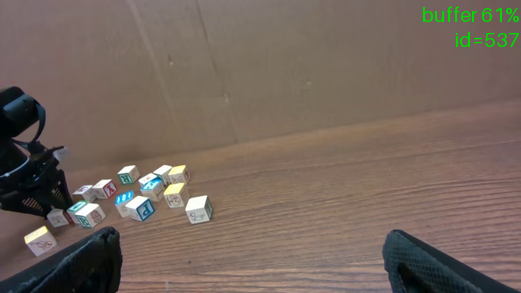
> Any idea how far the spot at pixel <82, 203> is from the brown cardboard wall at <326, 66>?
roughly 560 millimeters
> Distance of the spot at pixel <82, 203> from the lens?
roughly 499 millimeters
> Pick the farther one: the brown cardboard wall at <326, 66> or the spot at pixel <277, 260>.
the brown cardboard wall at <326, 66>
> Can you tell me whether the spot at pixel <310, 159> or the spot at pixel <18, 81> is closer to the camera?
the spot at pixel <310, 159>
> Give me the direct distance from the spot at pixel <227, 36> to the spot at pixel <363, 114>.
roughly 347 millimeters
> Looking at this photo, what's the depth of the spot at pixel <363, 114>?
roughly 600 millimeters
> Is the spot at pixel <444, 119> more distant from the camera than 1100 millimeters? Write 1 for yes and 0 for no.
0
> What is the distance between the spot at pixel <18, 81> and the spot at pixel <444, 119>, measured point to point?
roughly 1011 millimeters
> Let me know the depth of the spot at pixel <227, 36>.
roughly 559 millimeters
